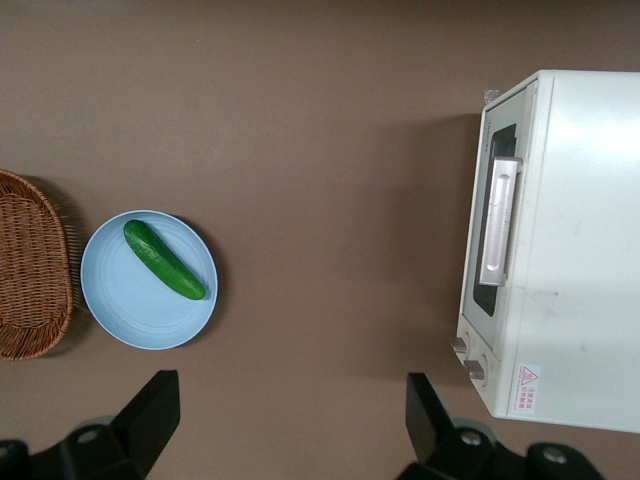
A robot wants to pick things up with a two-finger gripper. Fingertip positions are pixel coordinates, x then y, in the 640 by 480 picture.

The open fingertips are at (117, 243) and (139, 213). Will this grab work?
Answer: No

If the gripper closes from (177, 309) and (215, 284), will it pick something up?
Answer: No

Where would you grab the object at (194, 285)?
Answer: [[149, 276], [185, 246]]

